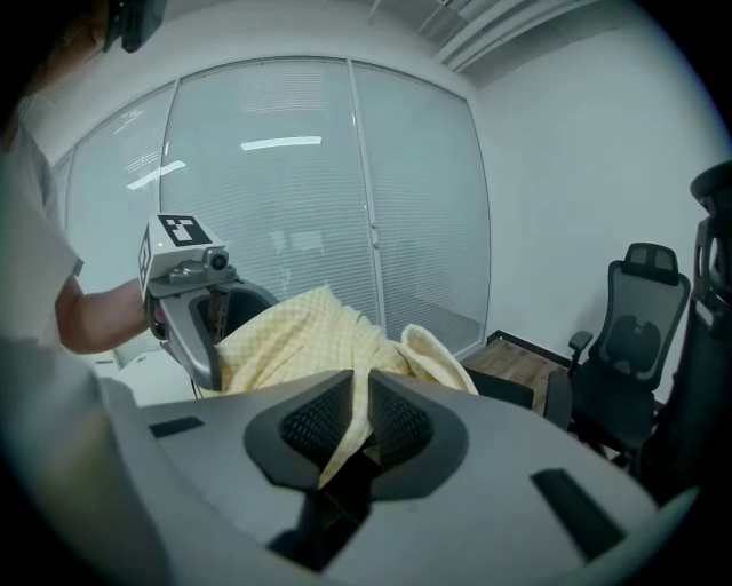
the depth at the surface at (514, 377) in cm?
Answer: 107.6
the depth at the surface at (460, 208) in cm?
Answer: 109.7
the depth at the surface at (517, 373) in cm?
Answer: 109.1
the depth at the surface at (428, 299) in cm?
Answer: 113.3
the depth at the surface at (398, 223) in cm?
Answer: 95.4
